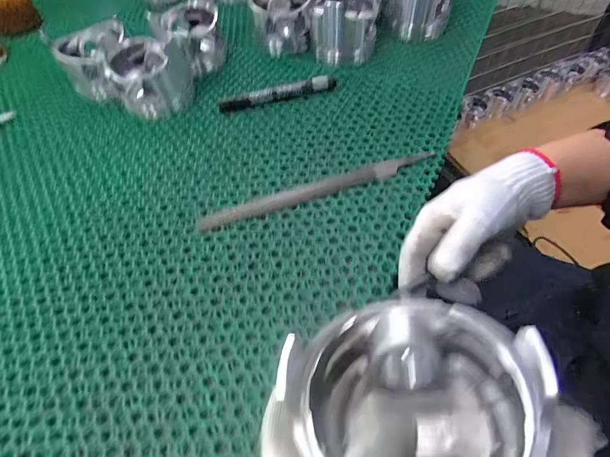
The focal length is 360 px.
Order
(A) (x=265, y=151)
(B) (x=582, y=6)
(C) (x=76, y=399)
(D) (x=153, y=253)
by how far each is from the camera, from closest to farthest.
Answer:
(C) (x=76, y=399) < (D) (x=153, y=253) < (A) (x=265, y=151) < (B) (x=582, y=6)

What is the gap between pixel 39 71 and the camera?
0.511 m

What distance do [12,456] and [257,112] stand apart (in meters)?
0.371

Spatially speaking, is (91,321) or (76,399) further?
(91,321)

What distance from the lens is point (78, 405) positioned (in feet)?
0.843

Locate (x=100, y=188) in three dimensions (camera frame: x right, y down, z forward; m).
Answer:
(-0.213, -0.041, 0.375)

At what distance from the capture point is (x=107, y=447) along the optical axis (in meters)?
0.242

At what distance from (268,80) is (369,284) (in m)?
0.306

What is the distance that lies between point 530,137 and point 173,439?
125.2 cm

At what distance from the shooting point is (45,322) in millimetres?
293

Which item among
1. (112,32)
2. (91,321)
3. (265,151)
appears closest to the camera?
(91,321)

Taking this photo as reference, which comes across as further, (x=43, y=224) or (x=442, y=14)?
(x=442, y=14)

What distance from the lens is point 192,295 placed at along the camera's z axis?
0.987 feet

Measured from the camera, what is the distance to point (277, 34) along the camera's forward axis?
474 mm

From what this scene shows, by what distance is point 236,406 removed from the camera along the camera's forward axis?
25.2 cm

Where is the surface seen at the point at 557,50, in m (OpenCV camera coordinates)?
(0.749, -0.528, 1.067)

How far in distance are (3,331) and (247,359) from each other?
20.2 cm

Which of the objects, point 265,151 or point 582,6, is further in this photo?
point 582,6

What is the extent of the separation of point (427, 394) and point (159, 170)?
33.5cm

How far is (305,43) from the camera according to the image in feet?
1.574

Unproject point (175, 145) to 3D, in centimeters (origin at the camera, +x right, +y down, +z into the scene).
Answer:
(-14.5, -9.3, 40.3)

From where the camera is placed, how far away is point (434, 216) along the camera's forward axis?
282 mm

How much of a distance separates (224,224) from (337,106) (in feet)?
0.654
